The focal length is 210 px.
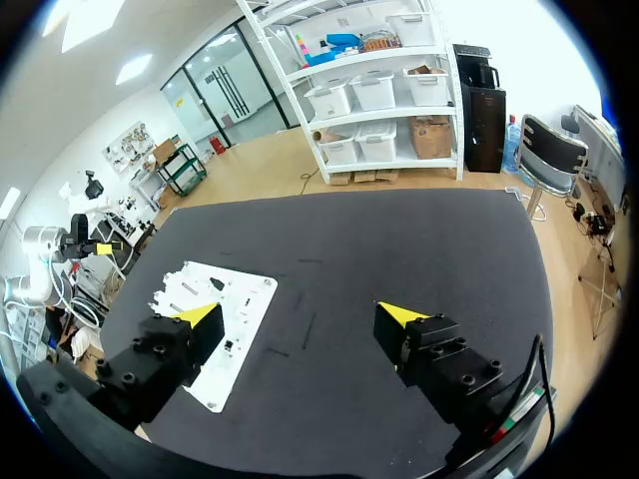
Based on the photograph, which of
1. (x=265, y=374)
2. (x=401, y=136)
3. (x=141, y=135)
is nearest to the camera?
(x=265, y=374)

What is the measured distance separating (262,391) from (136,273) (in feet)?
2.30

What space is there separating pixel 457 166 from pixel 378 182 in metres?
0.62

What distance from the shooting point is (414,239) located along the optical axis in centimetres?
31.1

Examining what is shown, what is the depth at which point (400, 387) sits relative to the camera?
182 mm

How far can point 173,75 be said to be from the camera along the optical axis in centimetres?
245.6

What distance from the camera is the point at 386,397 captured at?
180mm

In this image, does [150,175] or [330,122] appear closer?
[330,122]

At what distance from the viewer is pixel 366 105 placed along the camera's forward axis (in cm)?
112.6

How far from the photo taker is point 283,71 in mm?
1077

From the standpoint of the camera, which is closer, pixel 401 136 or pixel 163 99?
pixel 401 136

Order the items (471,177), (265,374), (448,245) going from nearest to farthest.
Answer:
(265,374)
(448,245)
(471,177)

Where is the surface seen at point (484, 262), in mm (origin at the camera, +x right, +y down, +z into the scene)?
(264, 45, 231)

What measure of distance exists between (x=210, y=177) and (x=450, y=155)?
313.0 cm

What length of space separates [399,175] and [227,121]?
10.336ft

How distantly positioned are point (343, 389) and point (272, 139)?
3.25 metres

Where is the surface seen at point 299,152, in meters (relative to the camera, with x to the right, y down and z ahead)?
(-0.100, -0.923, 2.286)

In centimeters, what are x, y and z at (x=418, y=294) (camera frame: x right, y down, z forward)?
(15.2, 8.5, 25.3)

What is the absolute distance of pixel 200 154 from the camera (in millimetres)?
3558

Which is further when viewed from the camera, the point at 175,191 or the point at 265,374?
the point at 175,191

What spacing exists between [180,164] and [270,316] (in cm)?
371.9

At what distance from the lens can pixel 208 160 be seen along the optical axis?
12.085 feet

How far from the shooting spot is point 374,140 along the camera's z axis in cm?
126.7
